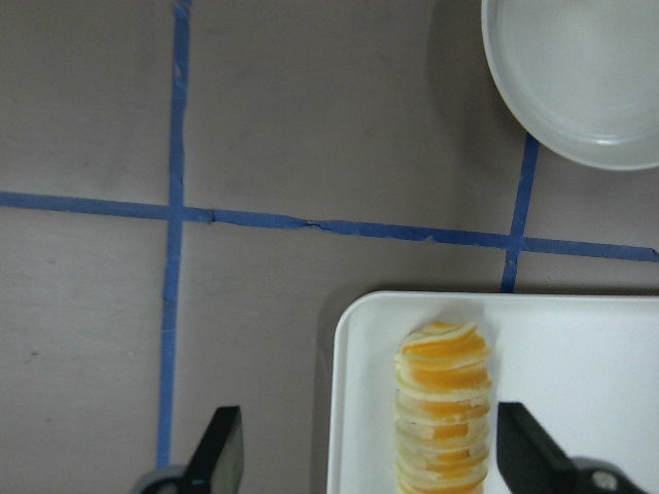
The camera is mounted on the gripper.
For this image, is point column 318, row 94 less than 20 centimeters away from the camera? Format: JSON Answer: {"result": false}
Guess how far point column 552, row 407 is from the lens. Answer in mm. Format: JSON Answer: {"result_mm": 362}
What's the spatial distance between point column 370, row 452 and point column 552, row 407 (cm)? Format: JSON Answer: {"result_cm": 14.2}
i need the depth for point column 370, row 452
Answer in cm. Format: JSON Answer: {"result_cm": 36.2}
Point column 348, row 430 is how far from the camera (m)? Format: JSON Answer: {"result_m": 0.357}
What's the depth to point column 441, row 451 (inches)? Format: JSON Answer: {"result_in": 12.4}
